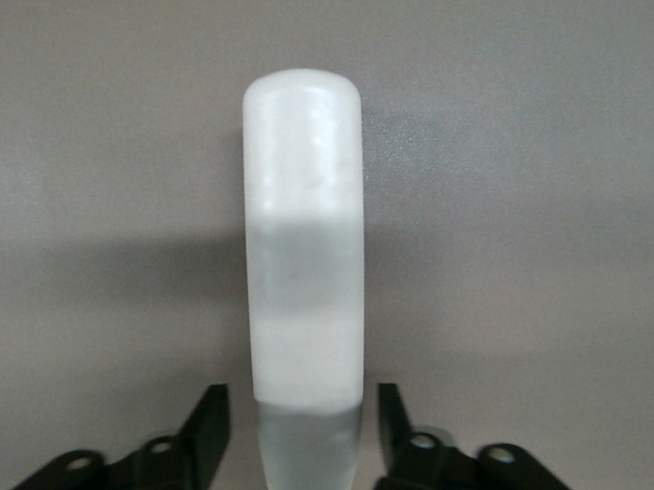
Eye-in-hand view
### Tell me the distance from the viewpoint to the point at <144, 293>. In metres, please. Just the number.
0.185

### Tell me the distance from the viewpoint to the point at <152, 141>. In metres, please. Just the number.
0.179

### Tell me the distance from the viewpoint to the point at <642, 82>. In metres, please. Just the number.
0.178

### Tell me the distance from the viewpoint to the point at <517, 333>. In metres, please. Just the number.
0.187

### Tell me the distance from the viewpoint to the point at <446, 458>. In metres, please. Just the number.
0.108

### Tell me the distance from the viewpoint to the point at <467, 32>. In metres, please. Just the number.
0.176

